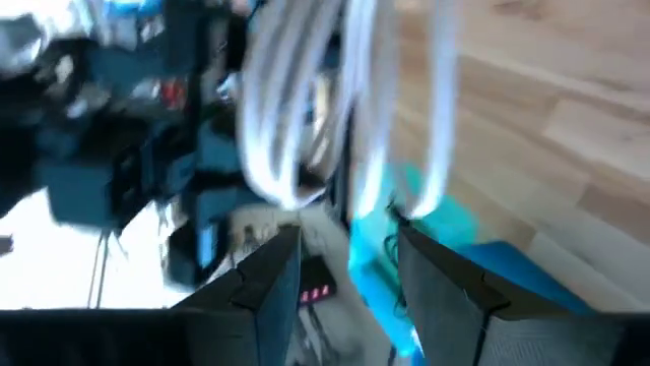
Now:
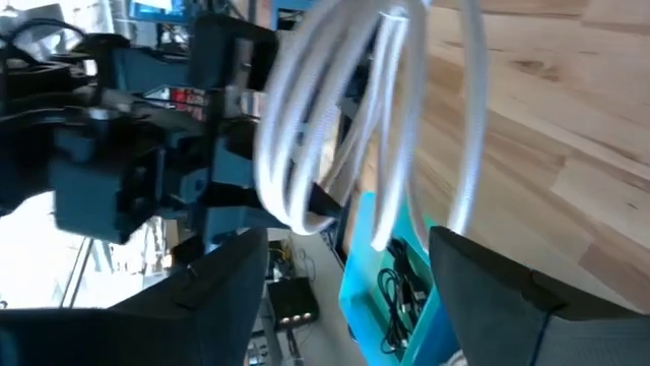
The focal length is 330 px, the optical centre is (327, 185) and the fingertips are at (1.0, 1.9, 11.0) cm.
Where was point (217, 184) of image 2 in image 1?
[204, 168]
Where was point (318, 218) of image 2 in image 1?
[310, 190]
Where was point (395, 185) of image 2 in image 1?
[379, 145]
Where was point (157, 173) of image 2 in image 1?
[144, 162]
